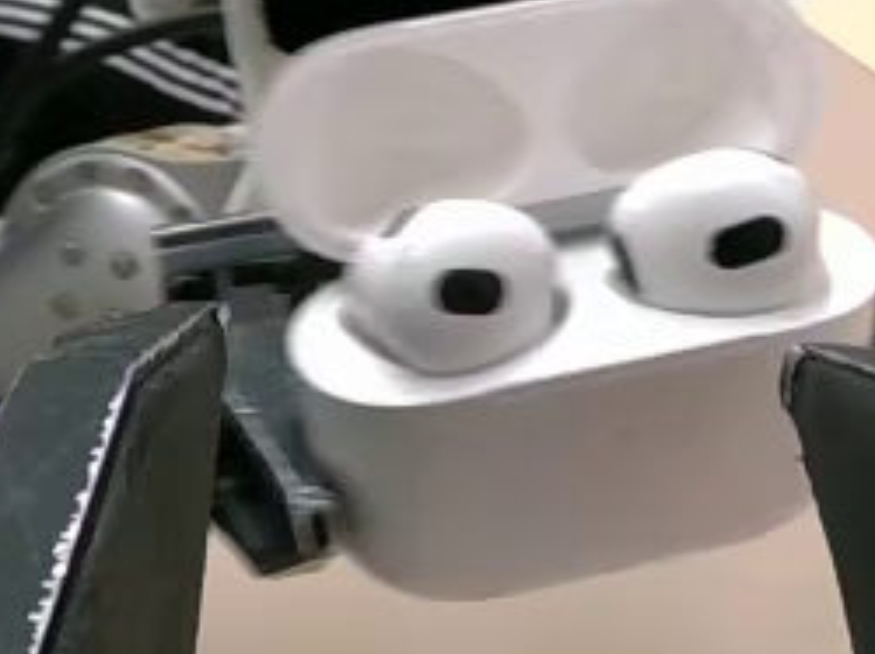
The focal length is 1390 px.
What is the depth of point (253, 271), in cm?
20.9
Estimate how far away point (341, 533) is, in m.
0.153
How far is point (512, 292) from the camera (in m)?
0.139
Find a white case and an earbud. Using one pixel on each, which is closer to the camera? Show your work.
White case: pixel (372, 138), depth ≈ 16.6 cm
Earbud: pixel (715, 229), depth ≈ 14.1 cm
Comparison: 14.1 < 16.6
Closer: earbud
